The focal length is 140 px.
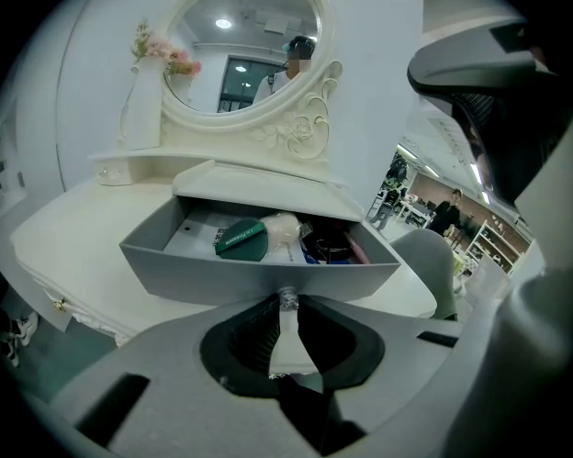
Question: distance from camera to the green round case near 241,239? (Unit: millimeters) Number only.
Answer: 132

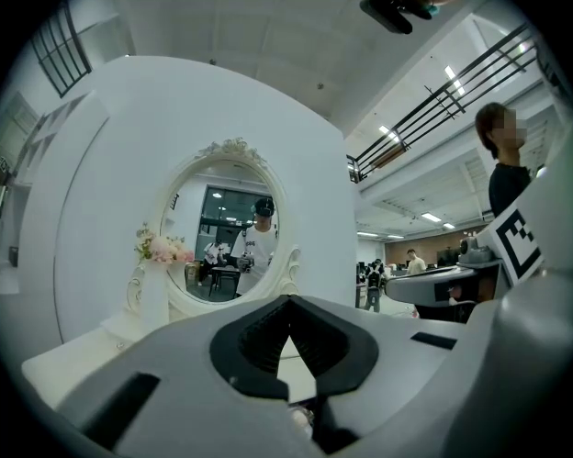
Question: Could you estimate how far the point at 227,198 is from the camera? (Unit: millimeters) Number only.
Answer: 579

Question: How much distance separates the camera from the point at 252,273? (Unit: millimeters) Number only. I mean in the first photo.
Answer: 100

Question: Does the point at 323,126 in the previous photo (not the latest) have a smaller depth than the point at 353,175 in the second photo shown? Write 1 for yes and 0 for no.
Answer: 1

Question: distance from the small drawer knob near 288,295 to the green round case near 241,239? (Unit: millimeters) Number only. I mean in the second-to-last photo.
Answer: 68

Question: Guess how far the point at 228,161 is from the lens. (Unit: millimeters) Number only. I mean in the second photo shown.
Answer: 539

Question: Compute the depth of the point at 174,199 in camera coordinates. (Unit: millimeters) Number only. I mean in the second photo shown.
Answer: 461

